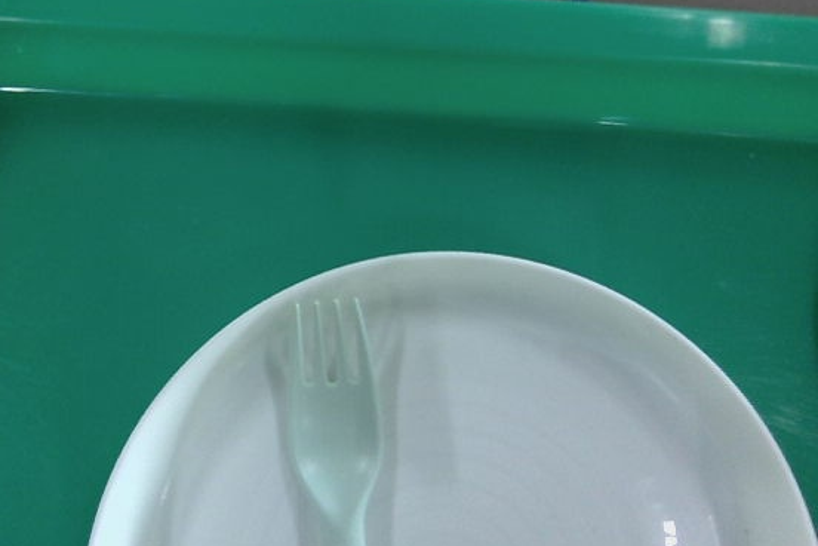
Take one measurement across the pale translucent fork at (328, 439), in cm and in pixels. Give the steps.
Physical size: about 2.5 cm
Opposite edges: (289, 442), (379, 436)
Size in the image = sqrt((379 - 289)^2 + (442 - 436)^2) = 90 px
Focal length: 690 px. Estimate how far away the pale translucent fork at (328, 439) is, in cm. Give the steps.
Distance from the camera = focal length * physical size / size in the image = 690 * 2.5 / 90 = 19.2 cm
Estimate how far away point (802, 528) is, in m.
0.175
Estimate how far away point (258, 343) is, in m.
0.188
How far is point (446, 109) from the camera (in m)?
0.196
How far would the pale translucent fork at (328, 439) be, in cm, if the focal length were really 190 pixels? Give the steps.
Distance from the camera = focal length * physical size / size in the image = 190 * 2.5 / 90 = 5.3 cm
